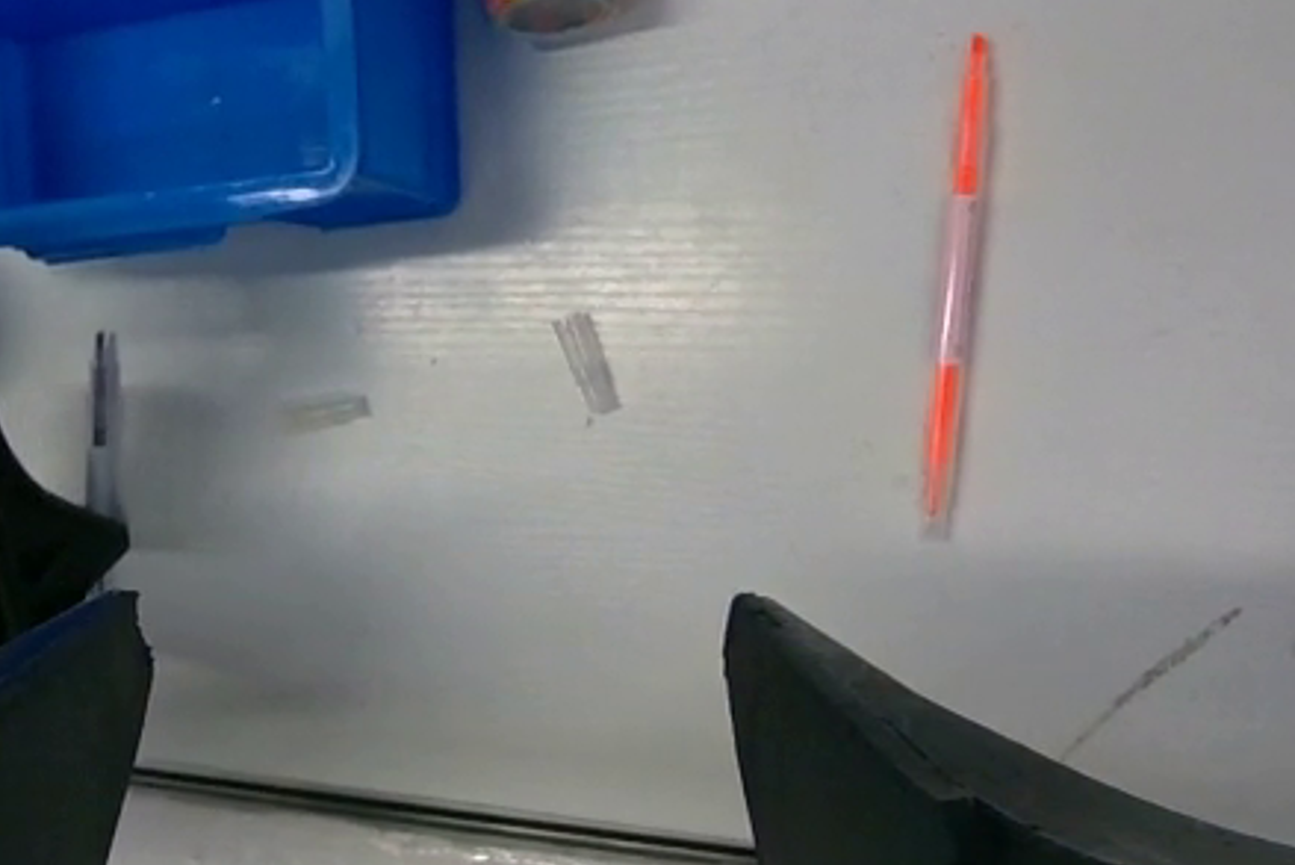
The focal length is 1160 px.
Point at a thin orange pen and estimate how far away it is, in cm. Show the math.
Location: (971, 125)
Opposite edges: (935, 535), (981, 35)
Span in pixels = sqrt((981 - 935)^2 + (535 - 35)^2) = 502 px
Actual span: about 14.5 cm
Distance from the camera = focal length * actual span / span in pixels = 1160 * 14.5 / 502 = 33.5 cm
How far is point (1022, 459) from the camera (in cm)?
33.5
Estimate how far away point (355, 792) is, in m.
0.433
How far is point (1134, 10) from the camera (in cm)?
31.4
